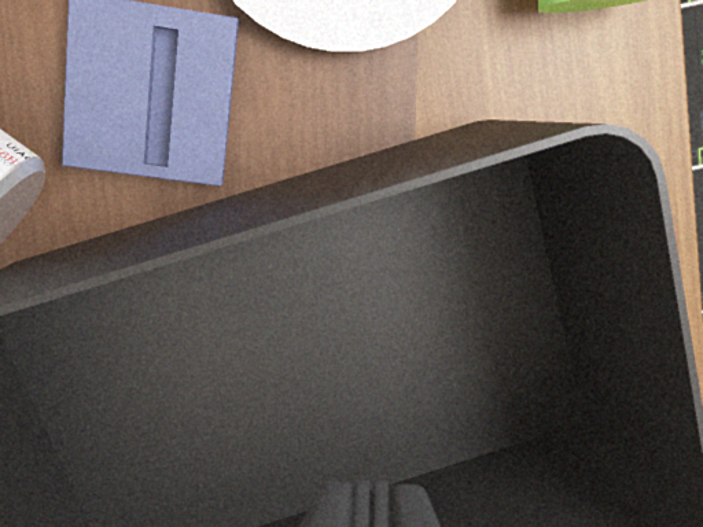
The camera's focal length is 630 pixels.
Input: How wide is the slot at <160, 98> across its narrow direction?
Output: 1.2cm
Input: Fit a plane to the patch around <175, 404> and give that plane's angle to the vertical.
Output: 90°
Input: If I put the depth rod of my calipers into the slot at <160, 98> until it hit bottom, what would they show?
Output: 0.8cm
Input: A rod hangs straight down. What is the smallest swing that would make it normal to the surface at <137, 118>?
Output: 0°
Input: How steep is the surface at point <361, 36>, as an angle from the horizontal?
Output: 17°
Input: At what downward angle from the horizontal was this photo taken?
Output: 75°
